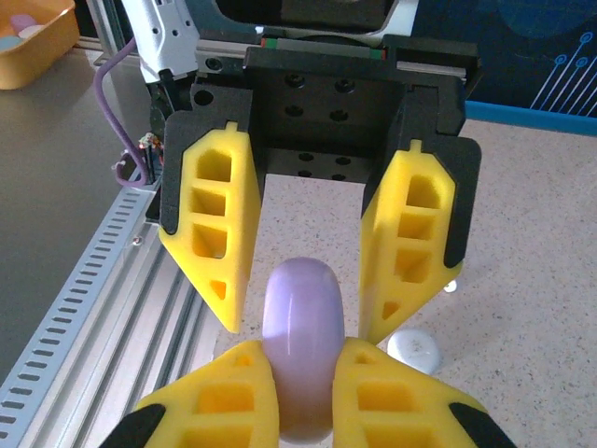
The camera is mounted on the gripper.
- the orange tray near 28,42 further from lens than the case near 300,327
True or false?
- True
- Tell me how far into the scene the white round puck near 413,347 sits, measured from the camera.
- Roughly 34.7 cm from the viewpoint.
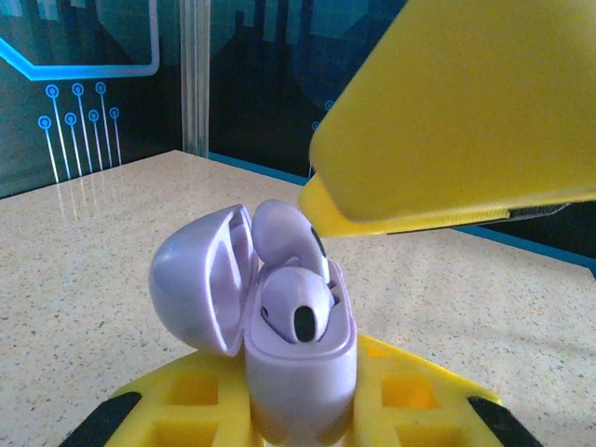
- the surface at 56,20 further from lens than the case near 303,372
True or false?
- True
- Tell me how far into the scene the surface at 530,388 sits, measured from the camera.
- Roughly 28.4 cm from the viewpoint.
